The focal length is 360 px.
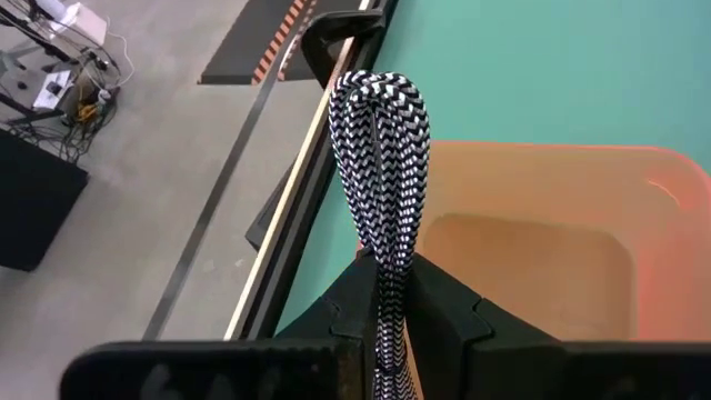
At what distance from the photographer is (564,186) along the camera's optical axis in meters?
0.17

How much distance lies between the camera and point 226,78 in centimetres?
190.3

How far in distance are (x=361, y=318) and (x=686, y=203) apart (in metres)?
0.14

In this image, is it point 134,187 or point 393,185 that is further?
point 134,187

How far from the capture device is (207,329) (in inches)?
51.57

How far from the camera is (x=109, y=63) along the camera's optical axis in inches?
99.88

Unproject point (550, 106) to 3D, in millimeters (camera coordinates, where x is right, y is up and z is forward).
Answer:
(124, 63, 231)

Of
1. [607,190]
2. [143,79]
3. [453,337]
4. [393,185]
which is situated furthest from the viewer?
[143,79]

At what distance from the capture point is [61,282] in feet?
5.75

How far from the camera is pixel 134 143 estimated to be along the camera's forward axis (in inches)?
80.00

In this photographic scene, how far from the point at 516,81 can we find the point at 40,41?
336.2 centimetres

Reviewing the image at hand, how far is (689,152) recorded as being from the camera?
0.622ft

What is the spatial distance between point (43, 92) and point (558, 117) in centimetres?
327.6

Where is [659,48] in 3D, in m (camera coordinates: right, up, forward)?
(0.185, 0.095, 0.219)

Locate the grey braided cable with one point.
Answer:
[382,145]

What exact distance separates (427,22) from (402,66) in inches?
1.88

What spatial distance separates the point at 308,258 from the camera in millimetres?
247

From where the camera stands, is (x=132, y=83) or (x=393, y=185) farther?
(x=132, y=83)
